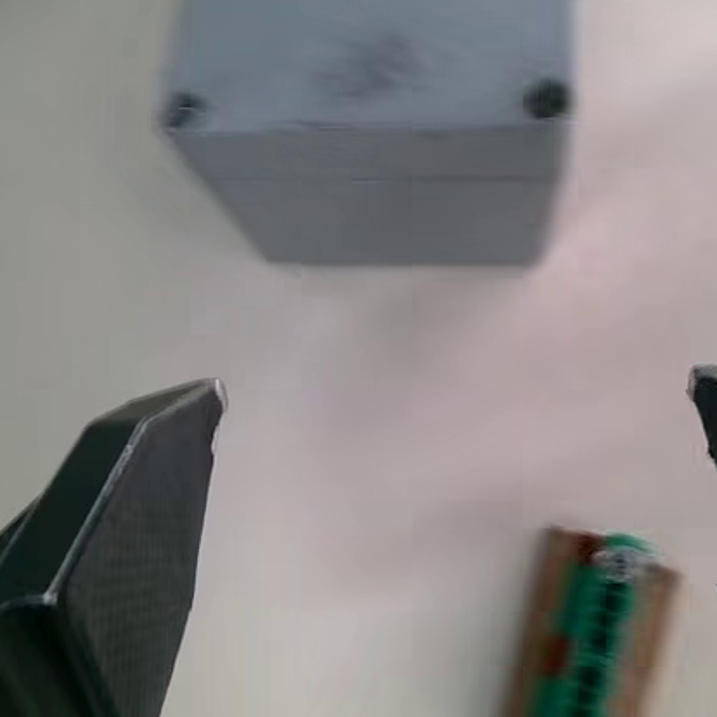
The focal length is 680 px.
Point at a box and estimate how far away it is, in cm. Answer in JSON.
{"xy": [376, 208], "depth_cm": 15.1}
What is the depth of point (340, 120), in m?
0.121
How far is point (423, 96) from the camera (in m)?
0.120
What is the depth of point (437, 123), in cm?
11.9
